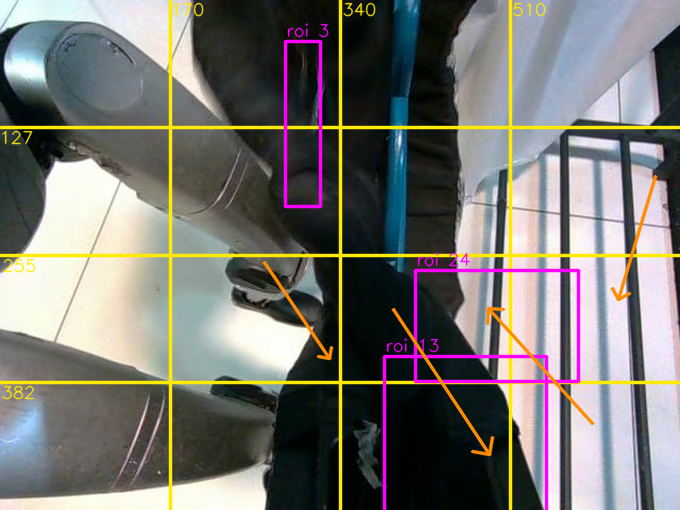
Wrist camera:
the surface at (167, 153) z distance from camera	327 mm
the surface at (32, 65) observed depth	267 mm
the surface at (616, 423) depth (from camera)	685 mm
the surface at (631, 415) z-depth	687 mm
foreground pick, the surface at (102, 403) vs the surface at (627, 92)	the surface at (102, 403)
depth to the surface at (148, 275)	869 mm
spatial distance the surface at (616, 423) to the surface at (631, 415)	27 mm
